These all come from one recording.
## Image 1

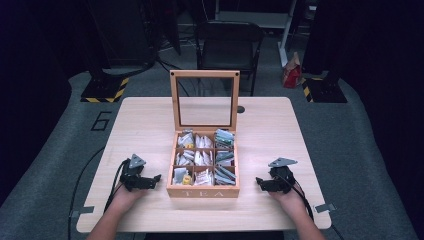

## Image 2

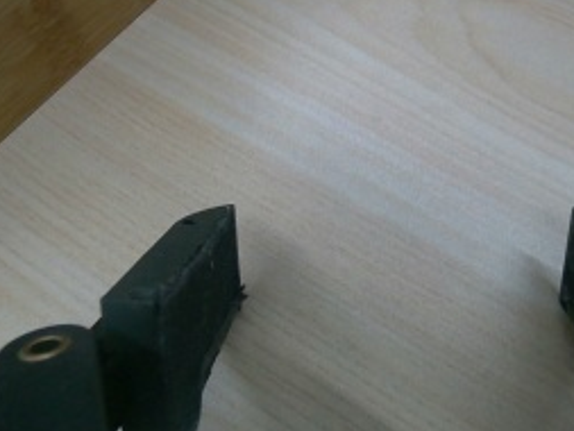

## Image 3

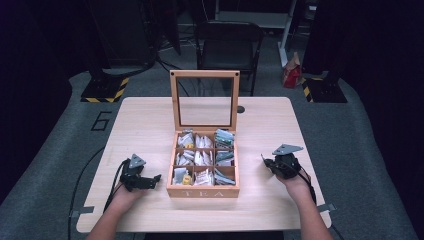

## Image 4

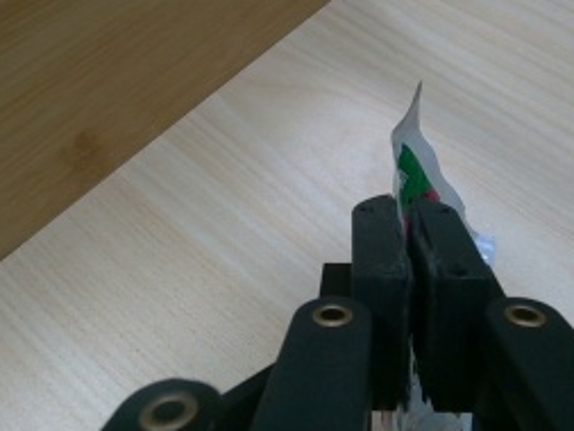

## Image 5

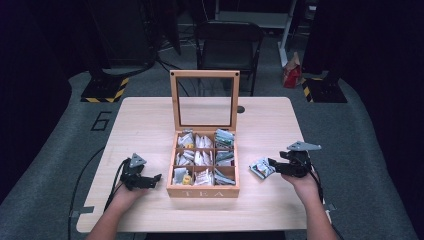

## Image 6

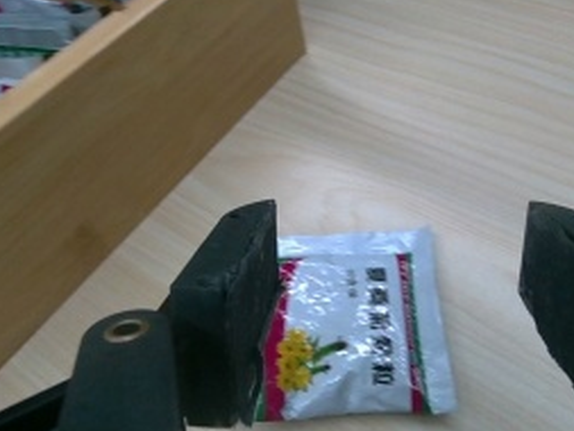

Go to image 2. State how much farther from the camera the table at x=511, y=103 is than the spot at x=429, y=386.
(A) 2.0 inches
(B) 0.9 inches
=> (B)
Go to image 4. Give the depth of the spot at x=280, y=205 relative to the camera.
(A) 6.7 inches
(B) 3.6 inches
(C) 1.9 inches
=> (A)
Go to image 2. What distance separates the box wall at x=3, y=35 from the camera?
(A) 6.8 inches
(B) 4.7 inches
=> (B)
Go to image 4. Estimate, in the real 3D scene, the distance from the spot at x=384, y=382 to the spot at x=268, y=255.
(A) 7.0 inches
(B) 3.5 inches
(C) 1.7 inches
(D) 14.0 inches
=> (B)
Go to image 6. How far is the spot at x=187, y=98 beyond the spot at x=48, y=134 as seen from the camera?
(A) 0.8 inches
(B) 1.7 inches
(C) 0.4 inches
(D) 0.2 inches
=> (B)
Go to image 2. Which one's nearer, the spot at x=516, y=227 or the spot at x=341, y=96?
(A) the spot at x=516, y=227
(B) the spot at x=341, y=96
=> (A)
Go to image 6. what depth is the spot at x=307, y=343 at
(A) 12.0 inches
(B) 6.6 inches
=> (B)
